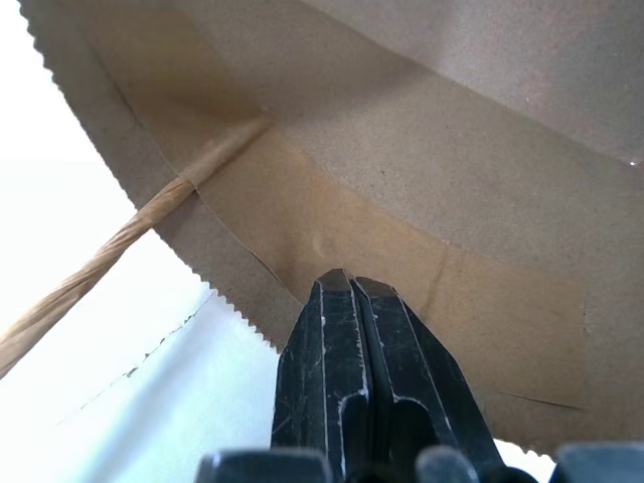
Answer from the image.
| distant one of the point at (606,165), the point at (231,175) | the point at (606,165) |
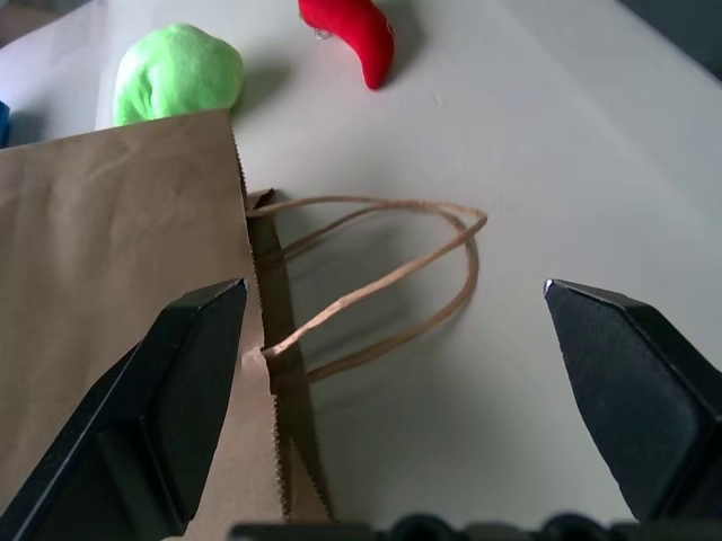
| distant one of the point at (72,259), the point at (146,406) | the point at (72,259) |
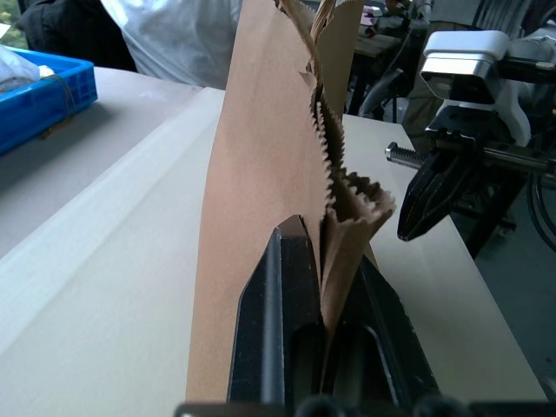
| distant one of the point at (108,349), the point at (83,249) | the point at (83,249) |
